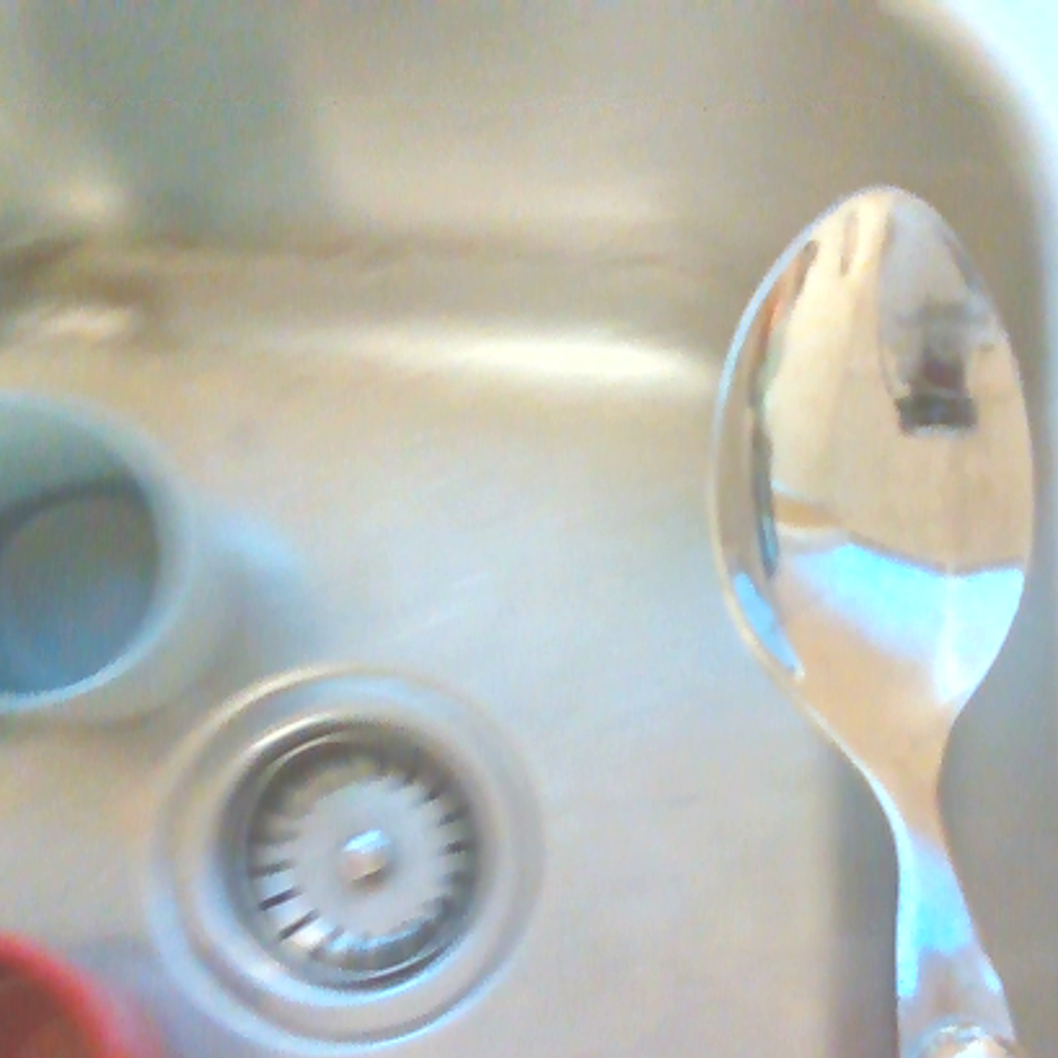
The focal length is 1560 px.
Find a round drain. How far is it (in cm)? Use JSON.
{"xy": [345, 860], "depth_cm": 48.3}
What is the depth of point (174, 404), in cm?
50.7
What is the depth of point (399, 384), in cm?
50.6
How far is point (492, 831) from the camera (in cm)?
48.1
